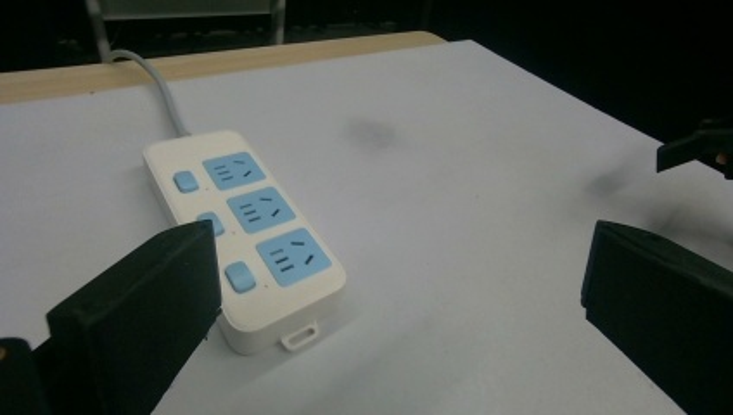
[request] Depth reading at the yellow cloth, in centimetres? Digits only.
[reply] Yellow cloth not visible.
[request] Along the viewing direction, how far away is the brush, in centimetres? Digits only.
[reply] No brush in this image.
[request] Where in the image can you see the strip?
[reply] column 242, row 234
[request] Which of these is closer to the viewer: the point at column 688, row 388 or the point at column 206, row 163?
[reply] point at column 688, row 388
